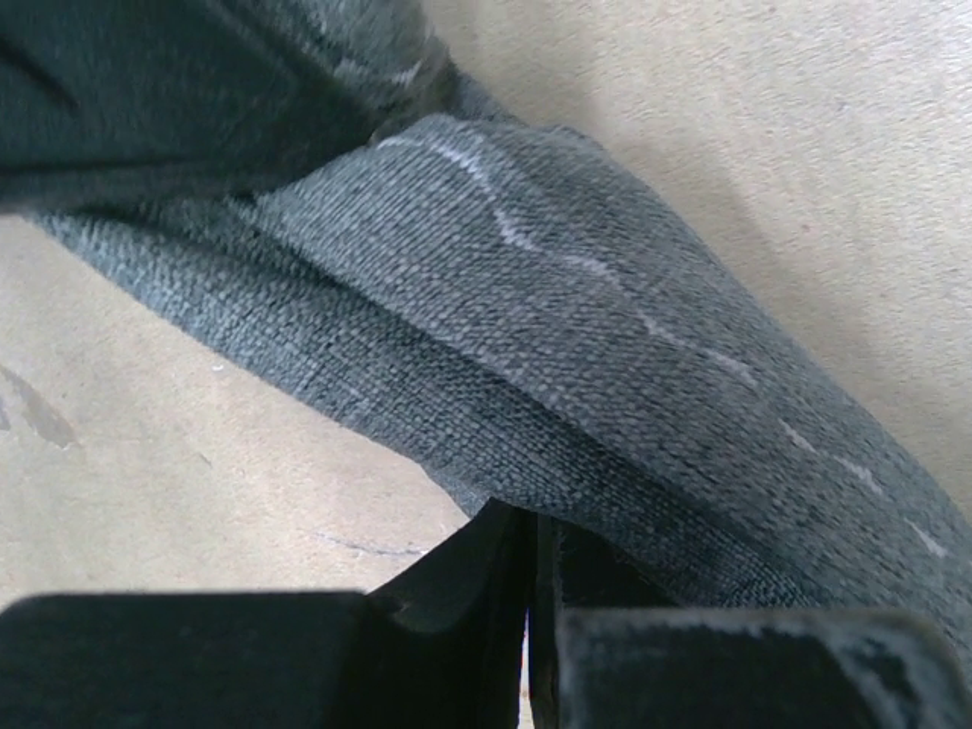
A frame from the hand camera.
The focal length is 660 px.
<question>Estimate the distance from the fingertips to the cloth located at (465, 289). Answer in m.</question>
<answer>0.071 metres</answer>
